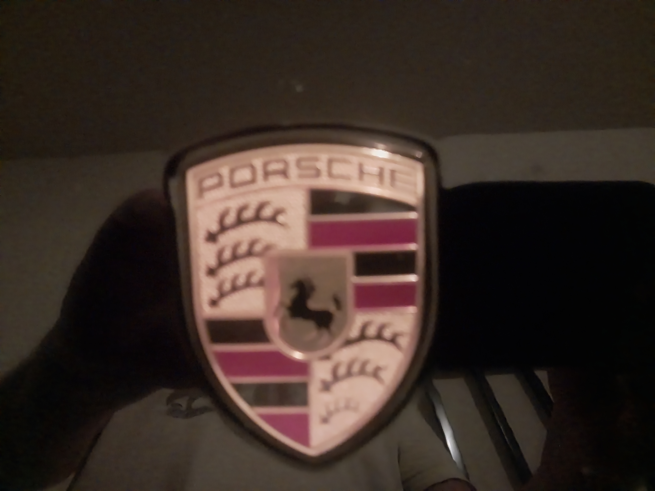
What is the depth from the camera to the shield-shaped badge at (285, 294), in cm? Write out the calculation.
Opposite edges: (304, 127), (306, 462)
Real size parallel to the image plane ≈ 6.6 cm
Size in the image = √((306 − 304)² + (462 − 127)²) = 335 px
Focal length ≈ 490 px
Distance = focal length × real size ÷ size in the image = 490 × 6.6 ÷ 335 = 9.7 cm
